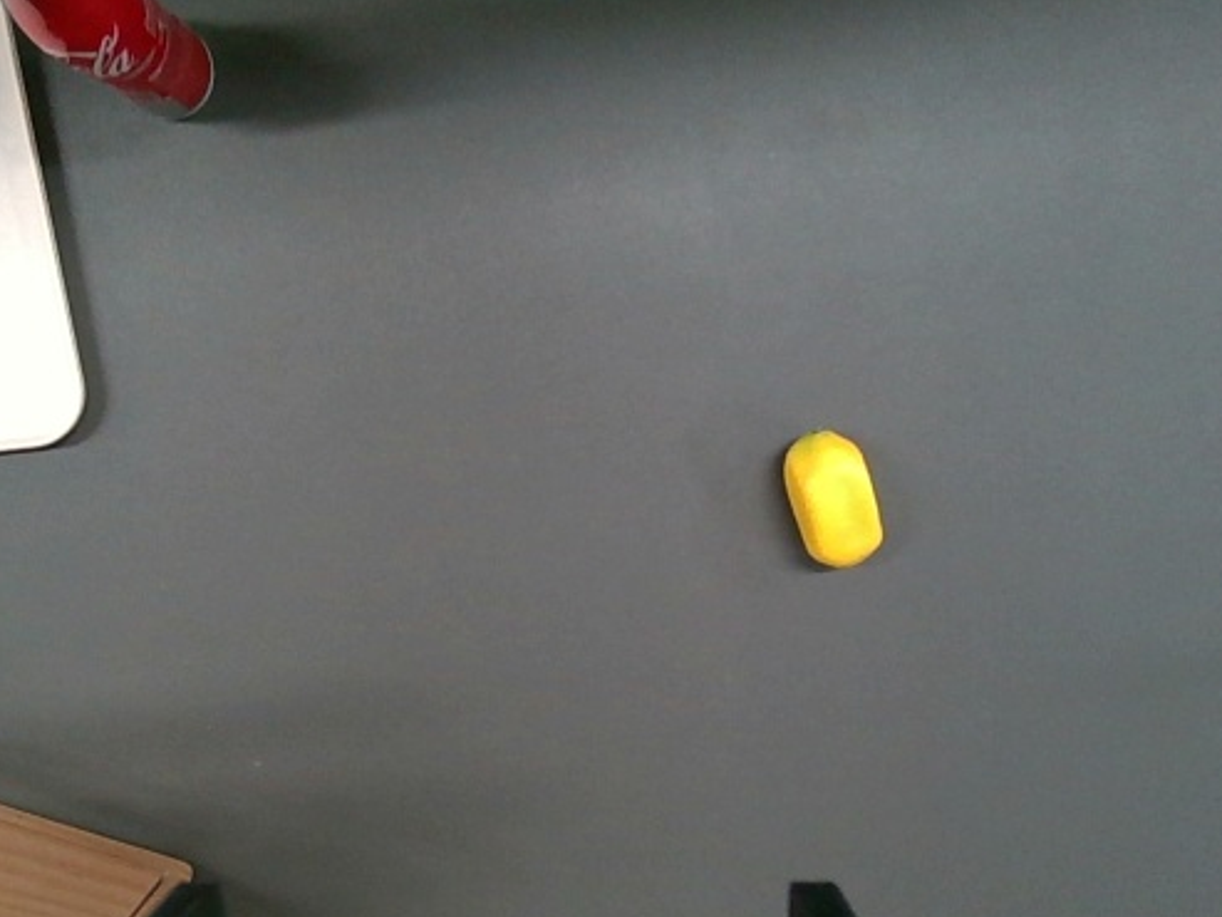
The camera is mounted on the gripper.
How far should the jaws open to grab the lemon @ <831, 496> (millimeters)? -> 49 mm wide.
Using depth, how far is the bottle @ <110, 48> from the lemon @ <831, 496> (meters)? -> About 0.418 m.
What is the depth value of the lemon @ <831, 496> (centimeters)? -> 53.6 cm from the camera.
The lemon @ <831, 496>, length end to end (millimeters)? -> I'd say 80 mm.
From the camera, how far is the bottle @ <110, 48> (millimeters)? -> About 423 mm from the camera.
